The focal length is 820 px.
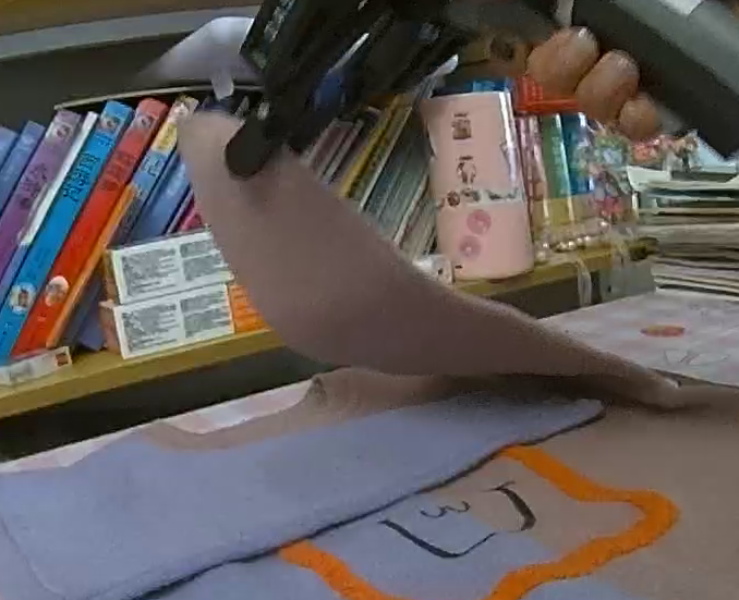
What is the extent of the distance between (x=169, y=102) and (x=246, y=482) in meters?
0.37

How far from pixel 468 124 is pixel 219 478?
0.41 meters

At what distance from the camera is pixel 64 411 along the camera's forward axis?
57.6 cm

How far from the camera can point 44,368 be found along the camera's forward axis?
1.841 feet

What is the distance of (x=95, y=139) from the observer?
1.995 feet

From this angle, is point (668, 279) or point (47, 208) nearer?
point (47, 208)

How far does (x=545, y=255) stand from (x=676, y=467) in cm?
43.1

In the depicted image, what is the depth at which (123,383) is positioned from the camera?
22.09 inches

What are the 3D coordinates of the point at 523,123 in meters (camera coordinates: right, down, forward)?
(0.163, -0.187, 0.834)

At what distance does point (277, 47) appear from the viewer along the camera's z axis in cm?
26.7

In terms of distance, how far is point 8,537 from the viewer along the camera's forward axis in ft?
1.12

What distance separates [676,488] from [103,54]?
0.57 meters

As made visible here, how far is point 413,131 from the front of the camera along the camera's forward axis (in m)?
0.74

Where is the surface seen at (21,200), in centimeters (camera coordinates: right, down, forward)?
(-26.1, -8.3, 58.1)

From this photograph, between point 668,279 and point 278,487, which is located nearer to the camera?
point 278,487

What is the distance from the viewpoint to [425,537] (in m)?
0.32

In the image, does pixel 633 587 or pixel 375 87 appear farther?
pixel 375 87
